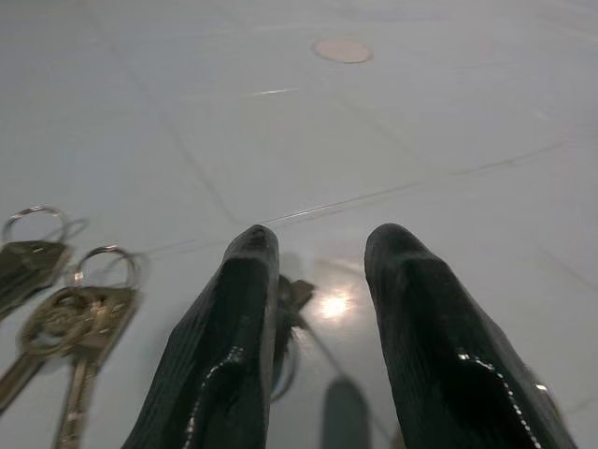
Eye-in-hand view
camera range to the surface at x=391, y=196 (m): 0.18
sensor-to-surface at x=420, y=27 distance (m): 0.37
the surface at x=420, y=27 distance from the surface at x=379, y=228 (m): 0.34
